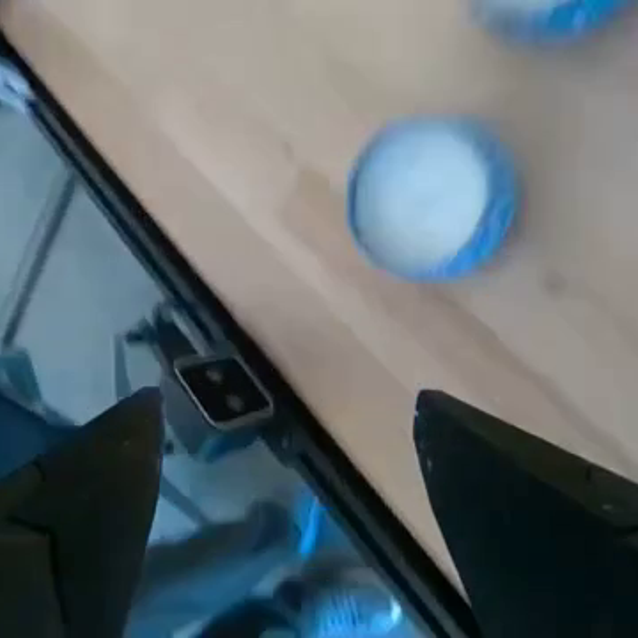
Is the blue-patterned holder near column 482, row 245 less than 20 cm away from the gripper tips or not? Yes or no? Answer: yes
